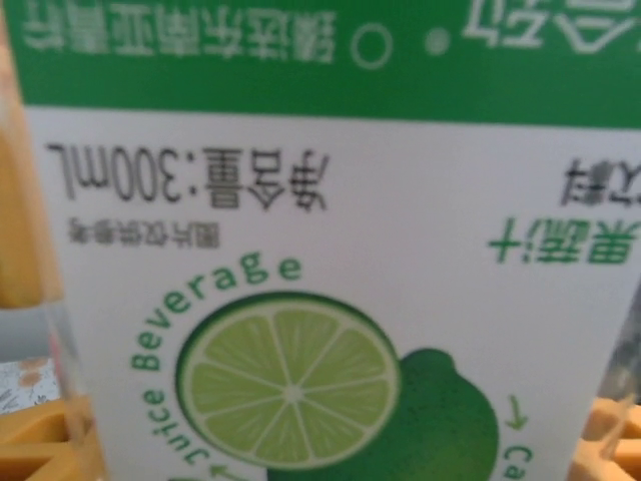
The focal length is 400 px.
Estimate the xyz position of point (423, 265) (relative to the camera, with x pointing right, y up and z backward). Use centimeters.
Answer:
(1.4, -0.3, -5.0)

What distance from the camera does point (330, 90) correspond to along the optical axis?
43 mm

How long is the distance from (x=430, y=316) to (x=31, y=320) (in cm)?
88.4

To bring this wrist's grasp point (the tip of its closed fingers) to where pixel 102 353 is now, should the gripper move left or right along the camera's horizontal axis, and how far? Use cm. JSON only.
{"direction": "left", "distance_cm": 3.2}

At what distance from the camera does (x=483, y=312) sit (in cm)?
5.2

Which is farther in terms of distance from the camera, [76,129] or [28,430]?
[28,430]

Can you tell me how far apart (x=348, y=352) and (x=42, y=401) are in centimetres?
67.7

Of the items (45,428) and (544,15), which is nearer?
(544,15)

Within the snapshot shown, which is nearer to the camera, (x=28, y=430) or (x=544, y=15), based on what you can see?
(x=544, y=15)

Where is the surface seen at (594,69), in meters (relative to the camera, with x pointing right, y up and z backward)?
(0.030, 0.019, -0.042)

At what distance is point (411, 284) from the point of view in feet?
0.17

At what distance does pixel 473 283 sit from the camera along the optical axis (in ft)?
0.17

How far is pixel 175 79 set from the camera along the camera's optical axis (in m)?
0.04

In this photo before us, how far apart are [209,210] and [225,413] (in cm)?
3.2

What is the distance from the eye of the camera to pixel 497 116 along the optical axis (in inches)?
1.71

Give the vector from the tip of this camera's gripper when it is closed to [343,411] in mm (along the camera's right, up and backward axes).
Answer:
(2, 10, 35)

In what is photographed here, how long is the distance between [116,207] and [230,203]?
0.01 m

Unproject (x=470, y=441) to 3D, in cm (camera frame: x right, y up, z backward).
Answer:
(2.3, -3.0, -5.9)

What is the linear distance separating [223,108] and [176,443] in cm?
5.1

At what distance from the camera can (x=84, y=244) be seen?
50mm

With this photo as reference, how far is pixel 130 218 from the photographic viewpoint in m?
0.05

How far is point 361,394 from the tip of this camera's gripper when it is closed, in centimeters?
3.9

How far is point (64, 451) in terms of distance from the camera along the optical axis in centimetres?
6.0
